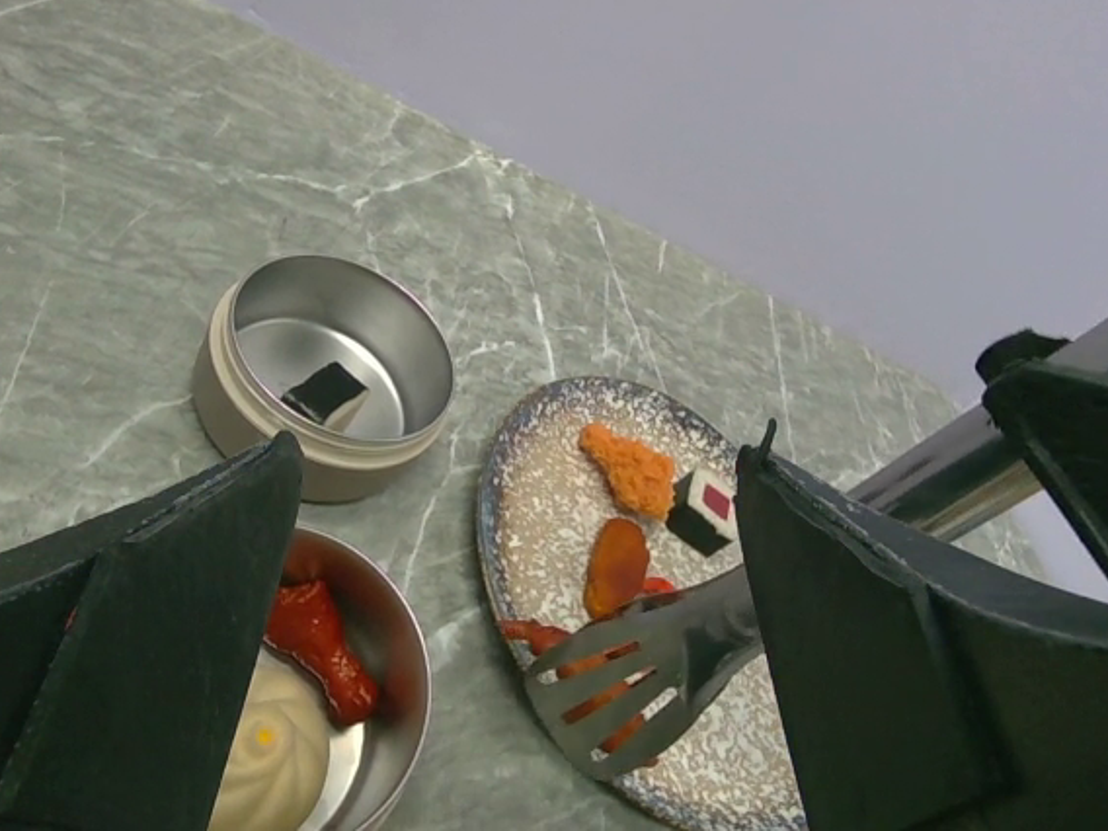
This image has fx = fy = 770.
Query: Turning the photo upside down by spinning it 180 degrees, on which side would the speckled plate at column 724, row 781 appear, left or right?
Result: left
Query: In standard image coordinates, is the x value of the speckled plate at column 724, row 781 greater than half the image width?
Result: yes
